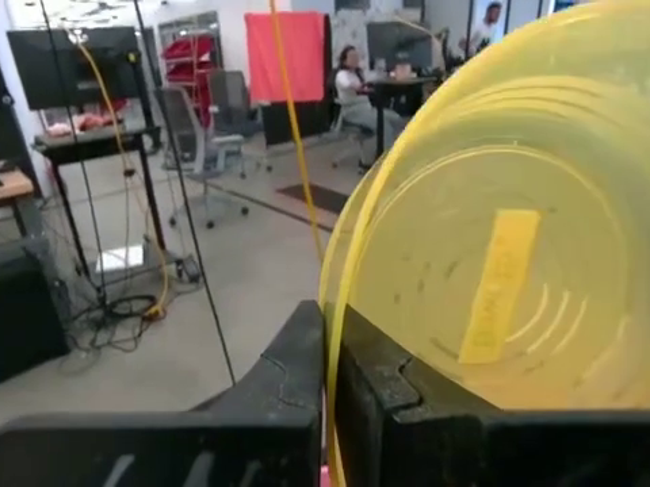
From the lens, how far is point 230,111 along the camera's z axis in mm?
4779

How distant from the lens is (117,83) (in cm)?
219.2

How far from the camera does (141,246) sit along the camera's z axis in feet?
9.298

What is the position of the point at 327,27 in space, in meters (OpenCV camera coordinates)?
(0.015, -2.576, 5.262)

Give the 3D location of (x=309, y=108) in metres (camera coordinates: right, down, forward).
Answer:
(-0.200, -1.638, 5.360)

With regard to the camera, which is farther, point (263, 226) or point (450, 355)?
point (263, 226)

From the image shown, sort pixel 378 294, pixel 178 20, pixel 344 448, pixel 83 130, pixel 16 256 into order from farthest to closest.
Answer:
pixel 178 20
pixel 83 130
pixel 16 256
pixel 378 294
pixel 344 448

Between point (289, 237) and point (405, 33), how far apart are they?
2033 mm

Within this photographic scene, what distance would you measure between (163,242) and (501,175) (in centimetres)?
288.4

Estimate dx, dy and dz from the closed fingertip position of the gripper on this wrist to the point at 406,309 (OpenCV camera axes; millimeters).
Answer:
(23, -1, 23)

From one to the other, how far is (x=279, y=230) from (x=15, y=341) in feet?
6.287

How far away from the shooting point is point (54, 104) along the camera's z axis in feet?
6.815

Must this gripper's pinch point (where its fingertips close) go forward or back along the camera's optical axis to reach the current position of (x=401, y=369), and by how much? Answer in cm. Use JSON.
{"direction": "back", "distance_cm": 4.0}

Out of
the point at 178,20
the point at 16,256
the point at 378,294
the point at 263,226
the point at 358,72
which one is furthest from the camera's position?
the point at 178,20

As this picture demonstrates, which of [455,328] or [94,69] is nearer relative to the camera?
[455,328]

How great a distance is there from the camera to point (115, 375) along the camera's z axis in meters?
1.957

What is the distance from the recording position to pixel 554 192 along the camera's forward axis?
13.1cm

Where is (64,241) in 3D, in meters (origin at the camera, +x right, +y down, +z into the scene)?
(-1.697, -0.013, 2.715)

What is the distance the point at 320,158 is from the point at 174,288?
107.00 inches

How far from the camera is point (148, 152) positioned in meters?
2.527

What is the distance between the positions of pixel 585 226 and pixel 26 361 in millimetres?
2432

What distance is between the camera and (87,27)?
2099 millimetres

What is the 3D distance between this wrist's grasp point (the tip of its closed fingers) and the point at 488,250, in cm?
5.7

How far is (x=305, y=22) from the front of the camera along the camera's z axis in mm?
5158

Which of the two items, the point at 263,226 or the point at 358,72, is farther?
the point at 358,72

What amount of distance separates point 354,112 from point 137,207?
2465 millimetres

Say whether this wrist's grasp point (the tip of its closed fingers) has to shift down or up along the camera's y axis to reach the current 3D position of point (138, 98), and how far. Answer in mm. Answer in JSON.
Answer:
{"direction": "up", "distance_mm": 798}
